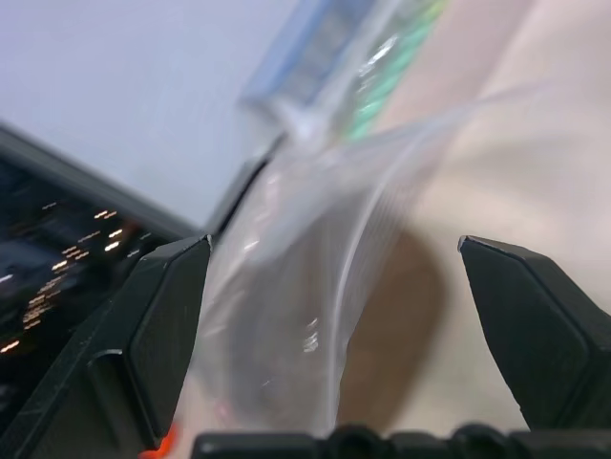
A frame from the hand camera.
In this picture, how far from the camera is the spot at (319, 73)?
roughly 39.3 cm
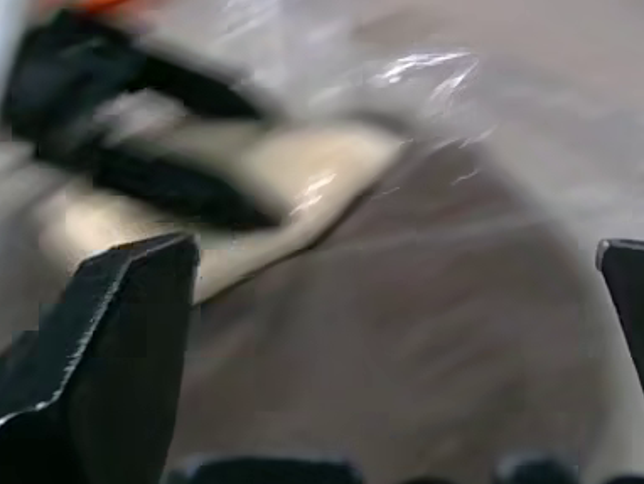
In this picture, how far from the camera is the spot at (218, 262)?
roughly 24.3 cm
